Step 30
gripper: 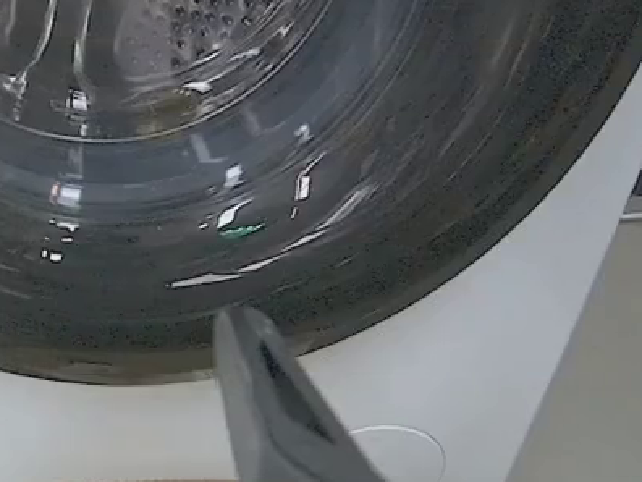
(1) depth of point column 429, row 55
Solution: 43.2 centimetres
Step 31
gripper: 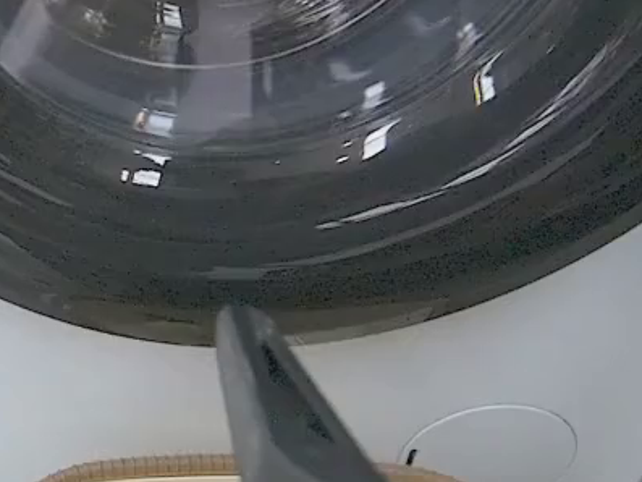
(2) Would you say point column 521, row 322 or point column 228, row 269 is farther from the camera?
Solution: point column 521, row 322
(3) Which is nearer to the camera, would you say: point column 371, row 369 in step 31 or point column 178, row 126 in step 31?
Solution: point column 178, row 126 in step 31
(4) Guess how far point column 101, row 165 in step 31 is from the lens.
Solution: 38.2 centimetres
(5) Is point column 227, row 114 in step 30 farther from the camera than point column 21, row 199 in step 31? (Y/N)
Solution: Y
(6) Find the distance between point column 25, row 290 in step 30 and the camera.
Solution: 42.5 centimetres
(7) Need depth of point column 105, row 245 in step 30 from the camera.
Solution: 44.3 centimetres
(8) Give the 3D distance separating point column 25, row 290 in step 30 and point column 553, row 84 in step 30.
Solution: 28.9 centimetres
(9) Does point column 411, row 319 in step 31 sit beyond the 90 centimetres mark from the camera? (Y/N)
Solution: N
